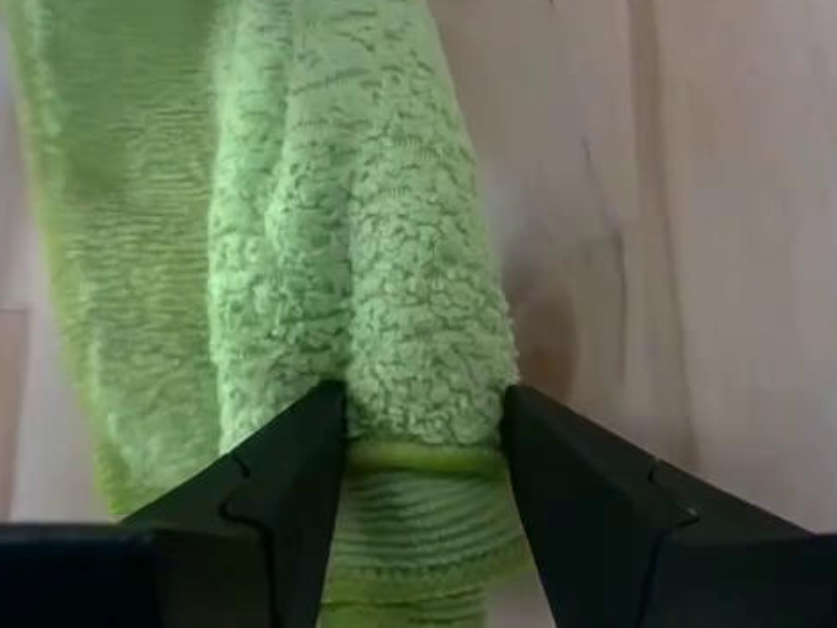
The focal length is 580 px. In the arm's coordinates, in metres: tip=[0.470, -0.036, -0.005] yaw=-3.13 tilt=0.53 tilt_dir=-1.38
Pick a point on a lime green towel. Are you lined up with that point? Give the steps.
Lime green towel: at (341, 256)
Going straight down, the gripper lands at: (435, 413)
Error right in the image ~ -0.016 m
Error up in the image ~ 0.027 m
Image right, in the arm's axes = (cos(yaw), sin(yaw)) = (cos(-3.13), sin(-3.13)) = (-1.000, -0.012)
Image up, in the arm's axes = (-sin(yaw), cos(yaw)) = (0.012, -1.000)
Move = error right * image right + error up * image up = -0.016 * (-1.000, -0.012) + 0.027 * (0.012, -1.000) = (0.016, -0.027) m
Target = tip + move = (0.470, -0.036) + (0.016, -0.027) = (0.486, -0.063) m
Distance to move = sqrt(0.016**2 + (-0.027)**2) = 0.031 m
Lined up (within 0.02 m)? 0.031 >= 0.02, so no
